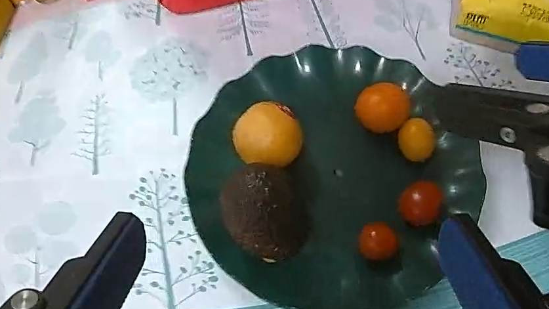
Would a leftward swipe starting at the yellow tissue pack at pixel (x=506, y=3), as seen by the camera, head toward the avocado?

yes

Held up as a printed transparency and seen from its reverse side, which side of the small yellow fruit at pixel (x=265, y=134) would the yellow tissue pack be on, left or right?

left

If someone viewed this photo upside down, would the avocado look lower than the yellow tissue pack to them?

no

